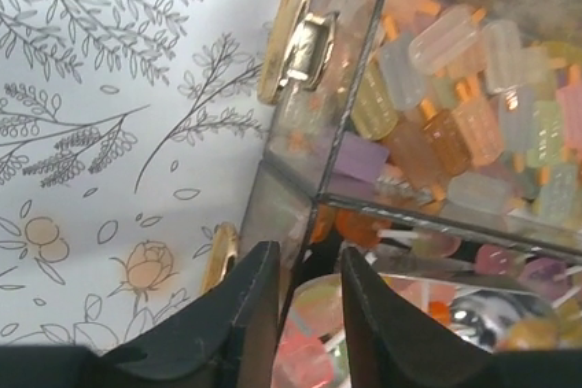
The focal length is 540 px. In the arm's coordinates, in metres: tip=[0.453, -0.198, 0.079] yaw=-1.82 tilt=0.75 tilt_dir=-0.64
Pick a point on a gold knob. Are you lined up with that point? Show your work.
Gold knob: at (223, 254)
Spot straight below the gripper: (296, 246)
Gap right in the image: about -0.015 m
Gap up in the image: about -0.013 m
Image right, in the arm's axes = (cos(yaw), sin(yaw)) = (cos(-1.82), sin(-1.82)) = (-0.247, -0.969)
Image up, in the arm's axes = (-sin(yaw), cos(yaw)) = (0.969, -0.247)
Move = gap right * image right + gap up * image up = -0.015 * (-0.247, -0.969) + (-0.013) * (0.969, -0.247) = (-0.009, 0.018) m
New position = tip + move = (0.453, -0.198) + (-0.009, 0.018) = (0.444, -0.180) m
Length of the move = sqrt((-0.009)^2 + 0.018^2) = 0.02012 m
Lined up (within 0.02 m)? 0.02012 >= 0.02, so no
